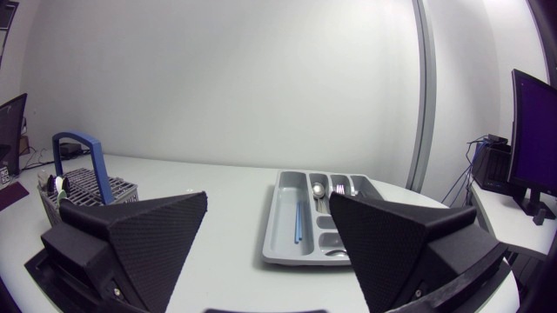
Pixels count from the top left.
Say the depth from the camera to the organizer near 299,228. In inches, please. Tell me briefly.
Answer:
Estimated at 15.3 in.
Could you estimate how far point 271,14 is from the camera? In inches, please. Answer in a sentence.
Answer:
I'd say 27.1 in.
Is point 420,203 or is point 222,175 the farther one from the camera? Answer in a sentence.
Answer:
Point 222,175 sits farther back.
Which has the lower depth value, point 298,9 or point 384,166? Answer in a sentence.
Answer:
Point 298,9 is closer to the camera.
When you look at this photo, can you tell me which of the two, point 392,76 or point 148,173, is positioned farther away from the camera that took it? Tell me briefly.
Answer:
Probably point 392,76.
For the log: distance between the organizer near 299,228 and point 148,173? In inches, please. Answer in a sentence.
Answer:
It comes to 22.8 in.
